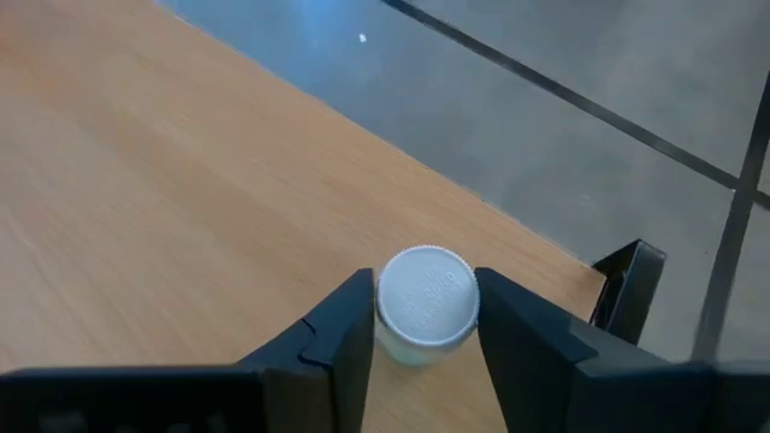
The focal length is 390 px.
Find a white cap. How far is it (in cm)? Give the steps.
Location: (426, 284)
Edges: (428, 245), (428, 347)
Size in pixels = 347 - 245 = 102 px
Real size ≈ 2.5 cm
Distance = focal length · real size / size in pixels = 390 · 2.5 / 102 = 9.6 cm
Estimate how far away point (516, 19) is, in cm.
153.2
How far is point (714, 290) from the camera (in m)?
1.13
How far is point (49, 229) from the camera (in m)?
0.15
